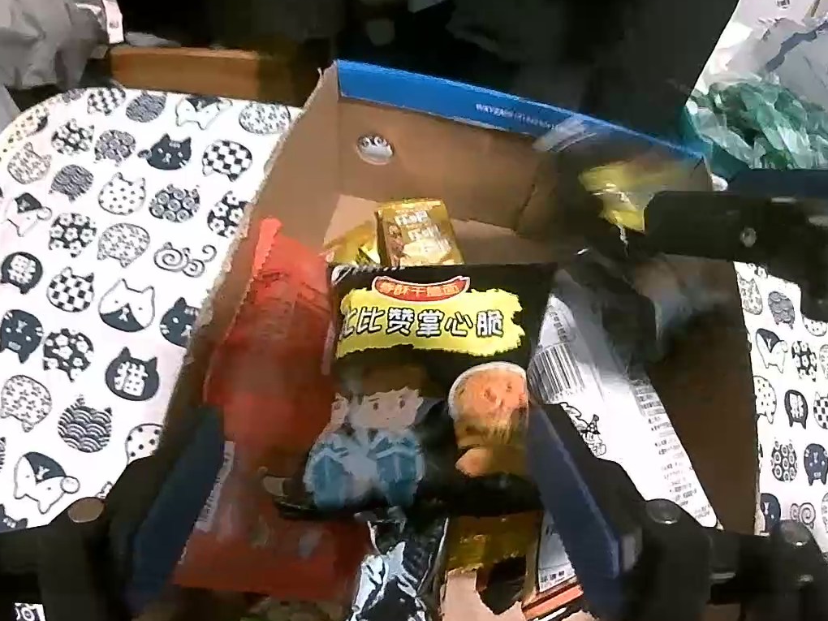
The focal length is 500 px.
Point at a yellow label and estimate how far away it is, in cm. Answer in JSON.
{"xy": [450, 317], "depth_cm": 15.5}
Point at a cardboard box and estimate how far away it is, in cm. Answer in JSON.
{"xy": [472, 170], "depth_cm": 30.3}
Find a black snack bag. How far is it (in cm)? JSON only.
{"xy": [423, 434], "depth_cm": 13.8}
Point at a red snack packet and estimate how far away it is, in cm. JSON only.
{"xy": [269, 387], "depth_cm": 16.7}
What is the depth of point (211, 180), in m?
0.358
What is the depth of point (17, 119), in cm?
35.3
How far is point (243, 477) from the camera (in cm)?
15.0
